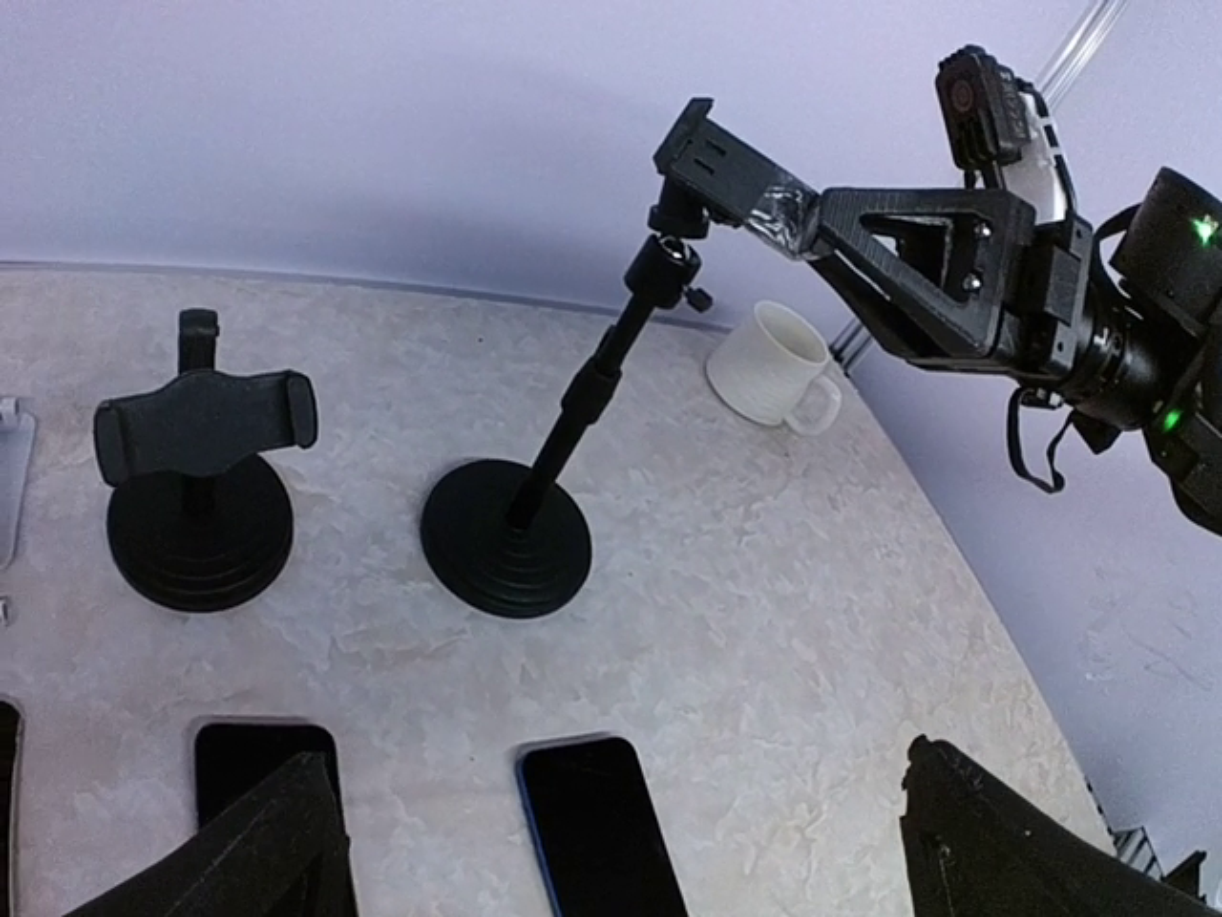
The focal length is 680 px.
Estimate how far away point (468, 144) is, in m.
0.496
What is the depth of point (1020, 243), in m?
0.214
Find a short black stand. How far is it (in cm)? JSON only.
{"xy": [201, 501], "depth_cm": 31.8}
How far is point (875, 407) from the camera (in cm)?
88.0
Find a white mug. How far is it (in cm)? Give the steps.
Location: (768, 365)
Edges: (733, 331), (830, 424)
Size in the image = √((830 - 733)² + (424 - 331)²) = 134 px
True size ≈ 12.9 cm
Distance from the camera = focal length · true size / size in the image = 680 · 12.9 / 134 = 65.5 cm
